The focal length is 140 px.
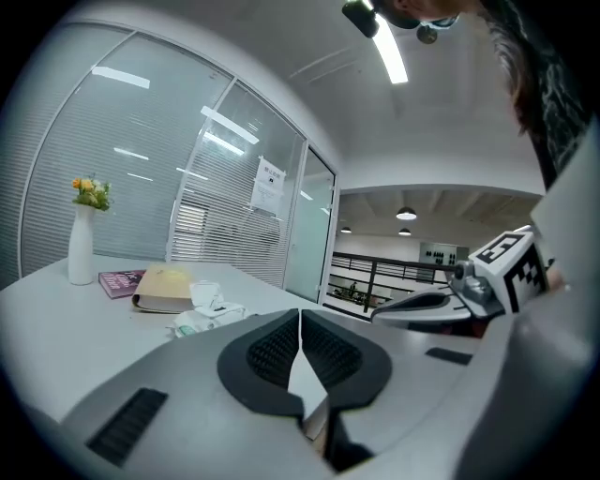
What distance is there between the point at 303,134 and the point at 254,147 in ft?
2.721

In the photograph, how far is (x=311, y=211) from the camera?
193.2cm

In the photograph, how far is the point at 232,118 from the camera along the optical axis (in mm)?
893

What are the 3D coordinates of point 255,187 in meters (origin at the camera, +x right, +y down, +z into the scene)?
(-0.384, -0.462, 1.161)

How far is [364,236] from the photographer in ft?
17.419

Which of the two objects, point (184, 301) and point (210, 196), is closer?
point (184, 301)

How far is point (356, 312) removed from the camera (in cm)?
206.1

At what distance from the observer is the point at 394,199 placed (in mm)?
3883

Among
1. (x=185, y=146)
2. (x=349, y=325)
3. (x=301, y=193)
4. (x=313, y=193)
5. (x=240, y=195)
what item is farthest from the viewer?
(x=313, y=193)

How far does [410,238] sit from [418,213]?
4.076 feet

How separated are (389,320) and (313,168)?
2.099m

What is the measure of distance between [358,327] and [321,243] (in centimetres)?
215.3

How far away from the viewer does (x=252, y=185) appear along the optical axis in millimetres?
1141

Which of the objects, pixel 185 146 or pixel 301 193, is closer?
pixel 185 146

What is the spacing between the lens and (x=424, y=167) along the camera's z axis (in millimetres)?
1591

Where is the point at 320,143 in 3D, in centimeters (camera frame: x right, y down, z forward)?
(31.5, -146.9, 190.7)

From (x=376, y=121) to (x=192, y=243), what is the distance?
3.542 m

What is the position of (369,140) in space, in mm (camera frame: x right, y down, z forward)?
(1362, -1938, 2243)

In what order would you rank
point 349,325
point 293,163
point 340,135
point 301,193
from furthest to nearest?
point 340,135
point 301,193
point 293,163
point 349,325

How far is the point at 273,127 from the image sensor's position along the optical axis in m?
1.234

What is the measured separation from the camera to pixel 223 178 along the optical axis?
3.087 ft

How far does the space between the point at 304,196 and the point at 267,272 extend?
1043 mm

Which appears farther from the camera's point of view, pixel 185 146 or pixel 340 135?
pixel 340 135
